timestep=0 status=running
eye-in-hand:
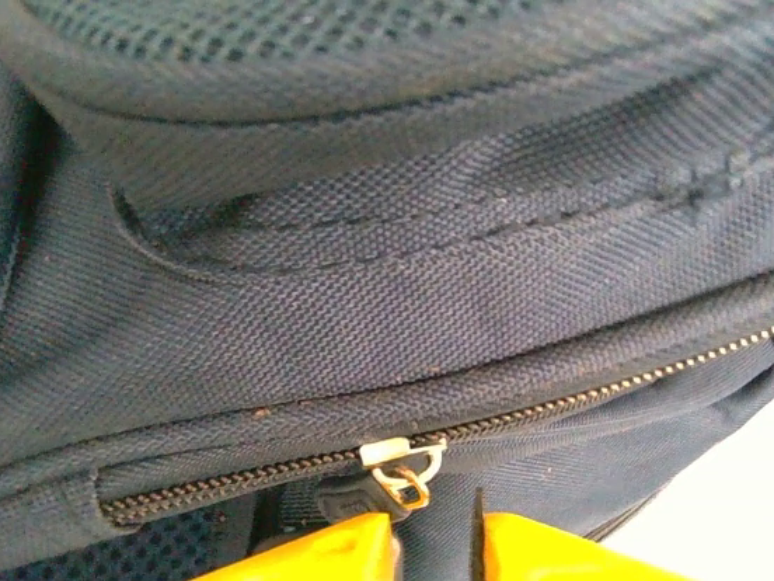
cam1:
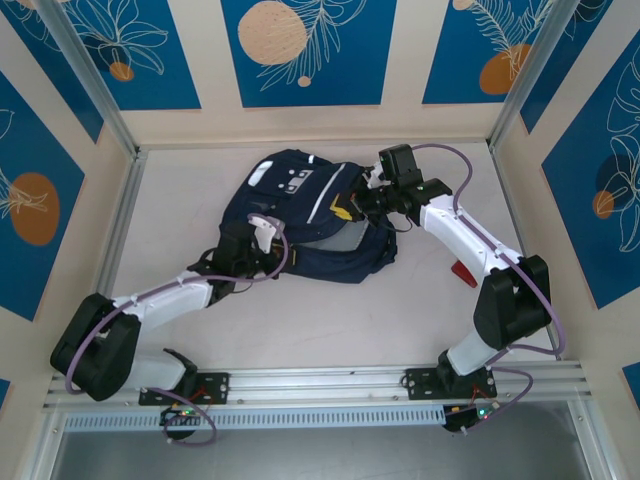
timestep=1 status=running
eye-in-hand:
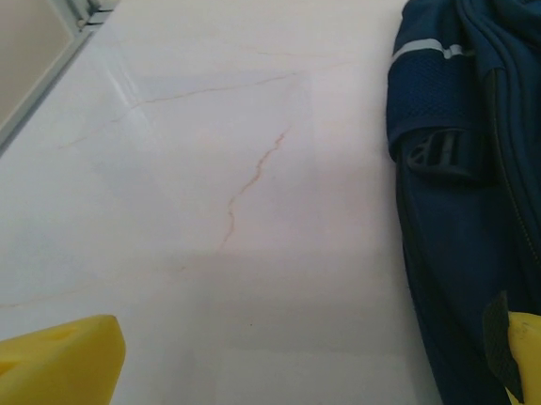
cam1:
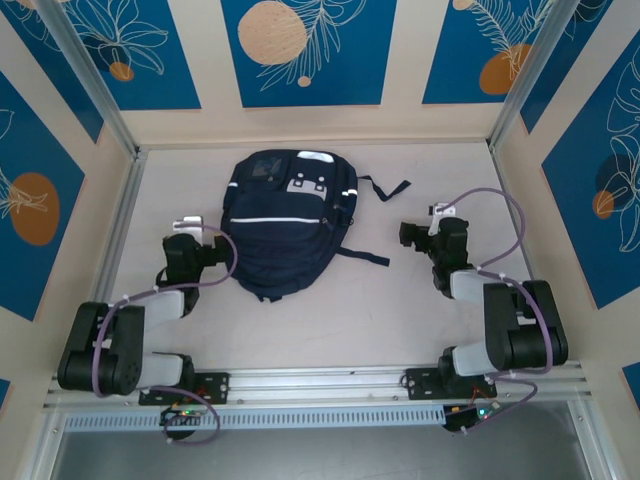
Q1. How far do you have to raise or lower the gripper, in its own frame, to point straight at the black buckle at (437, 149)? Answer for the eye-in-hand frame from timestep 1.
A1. up: 0.8 centimetres

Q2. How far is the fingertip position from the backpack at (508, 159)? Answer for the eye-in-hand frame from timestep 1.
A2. 12.5 centimetres

